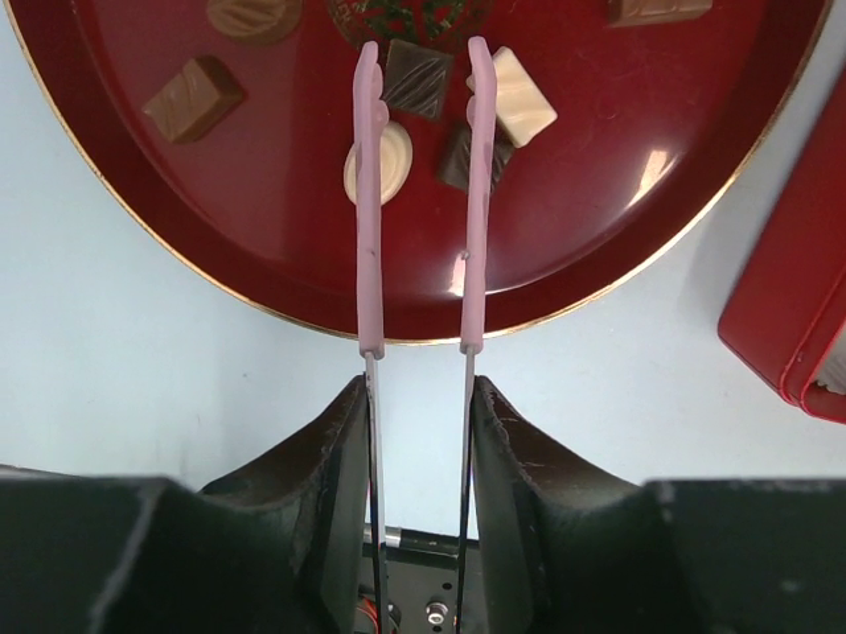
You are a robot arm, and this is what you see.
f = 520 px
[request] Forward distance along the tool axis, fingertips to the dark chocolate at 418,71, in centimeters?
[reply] 12.1 cm
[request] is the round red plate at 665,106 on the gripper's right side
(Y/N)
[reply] Y
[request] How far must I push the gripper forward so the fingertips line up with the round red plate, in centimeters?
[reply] 12.5 cm
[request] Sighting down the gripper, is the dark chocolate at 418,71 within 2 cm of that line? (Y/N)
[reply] N
